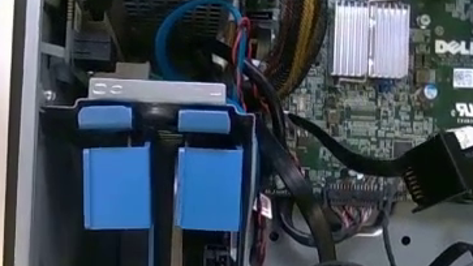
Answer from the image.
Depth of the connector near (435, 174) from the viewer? About 11.7 centimeters
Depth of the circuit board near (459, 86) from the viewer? About 30.2 centimeters
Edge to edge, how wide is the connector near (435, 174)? About 1.4 centimeters
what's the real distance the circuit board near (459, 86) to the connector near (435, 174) About 22.2 centimeters
